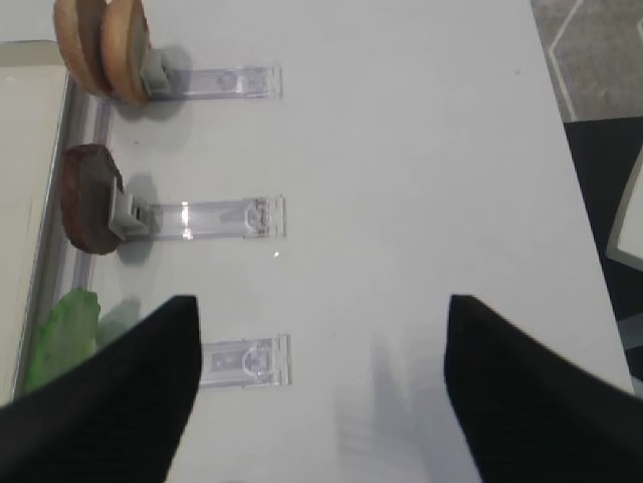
[request] Which object, the spot at pixel (269, 300) or the spot at pixel (93, 363), has more distance to the camera?
[reply] The spot at pixel (269, 300), it's more distant.
[request] What's the camera's distance to the spot at pixel (70, 210)?
[reply] Estimated at 0.35m.
[request] Which sits in front relative to the camera, the spot at pixel (377, 388) or the spot at pixel (167, 466)?
[reply] The spot at pixel (167, 466), I think.
